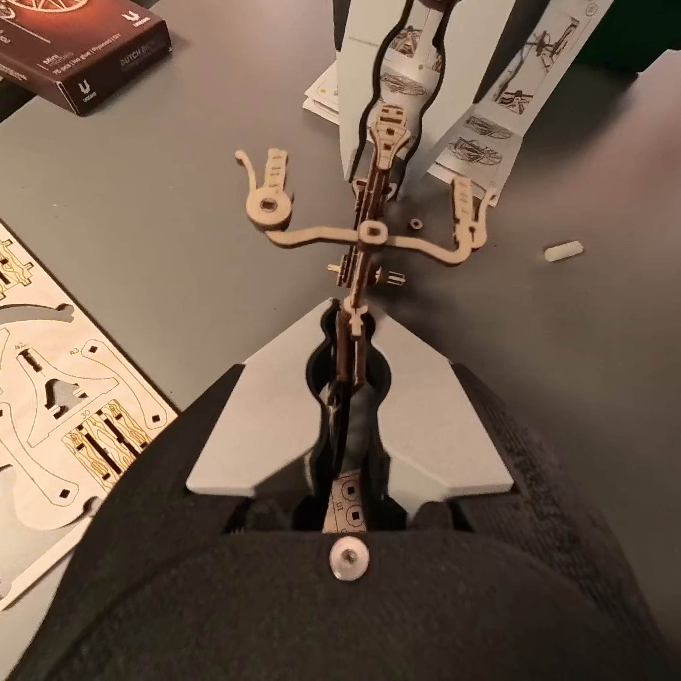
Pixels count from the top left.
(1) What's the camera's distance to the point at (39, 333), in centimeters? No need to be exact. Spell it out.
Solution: seventeen centimetres
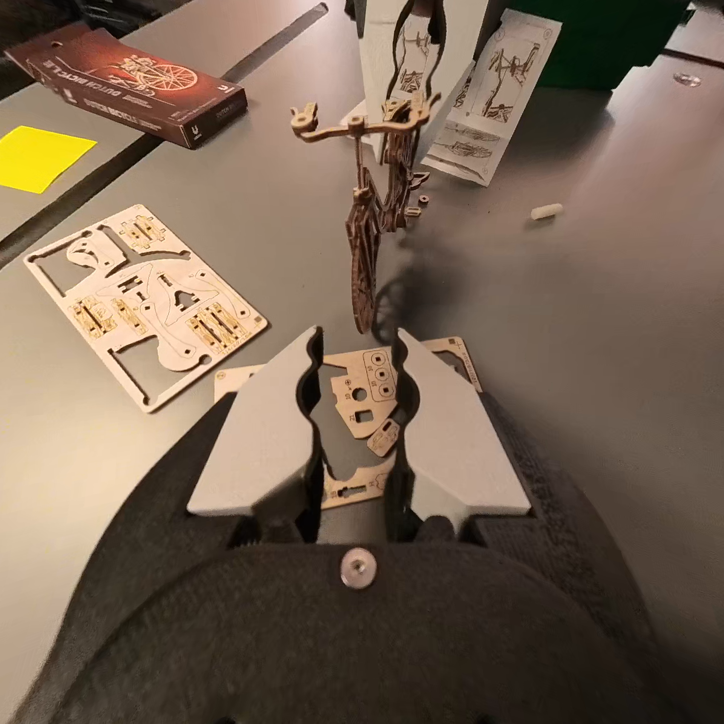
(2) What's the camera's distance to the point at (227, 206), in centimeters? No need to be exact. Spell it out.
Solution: twenty-six centimetres
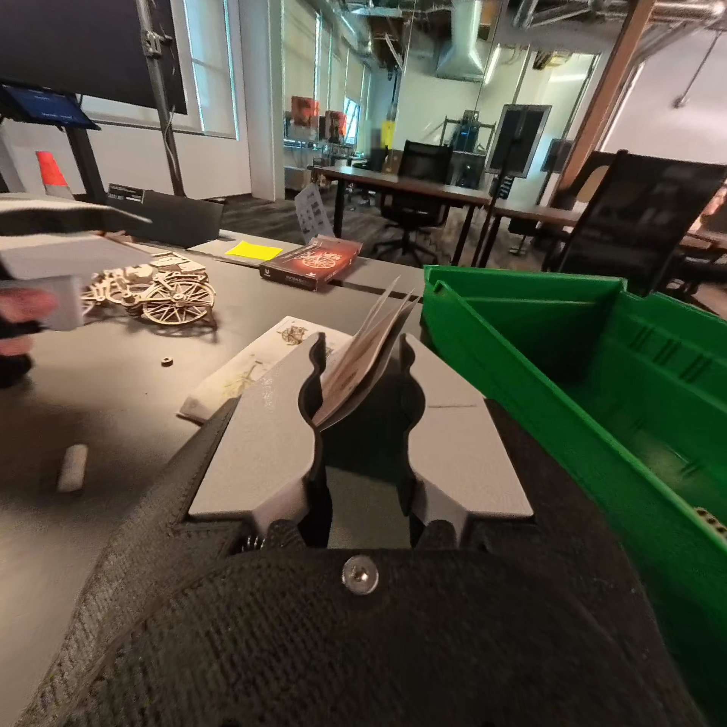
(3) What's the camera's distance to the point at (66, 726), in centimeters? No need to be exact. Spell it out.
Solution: four centimetres
